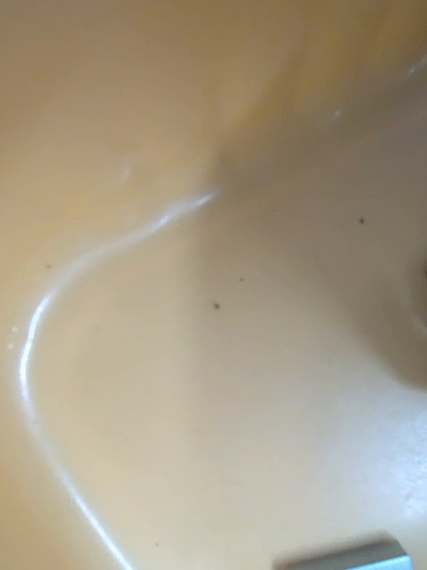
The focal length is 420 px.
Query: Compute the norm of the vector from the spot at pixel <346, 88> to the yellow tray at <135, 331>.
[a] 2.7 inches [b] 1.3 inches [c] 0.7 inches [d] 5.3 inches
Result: [a]
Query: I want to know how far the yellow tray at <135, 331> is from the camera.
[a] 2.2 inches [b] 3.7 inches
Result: [b]
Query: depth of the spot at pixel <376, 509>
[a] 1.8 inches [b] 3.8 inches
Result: [b]
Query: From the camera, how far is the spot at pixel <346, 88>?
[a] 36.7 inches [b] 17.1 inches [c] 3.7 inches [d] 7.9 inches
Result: [c]
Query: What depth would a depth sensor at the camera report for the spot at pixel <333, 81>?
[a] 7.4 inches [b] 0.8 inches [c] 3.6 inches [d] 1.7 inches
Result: [c]
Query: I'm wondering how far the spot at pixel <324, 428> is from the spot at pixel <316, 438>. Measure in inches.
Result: 0.1 inches
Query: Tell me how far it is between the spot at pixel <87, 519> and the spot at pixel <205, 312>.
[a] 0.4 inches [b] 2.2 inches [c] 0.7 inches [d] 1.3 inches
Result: [b]
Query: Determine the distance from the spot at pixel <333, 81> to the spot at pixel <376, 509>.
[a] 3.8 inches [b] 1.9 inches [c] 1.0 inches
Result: [a]
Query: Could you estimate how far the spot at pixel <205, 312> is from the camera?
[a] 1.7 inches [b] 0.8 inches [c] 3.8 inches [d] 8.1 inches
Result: [c]
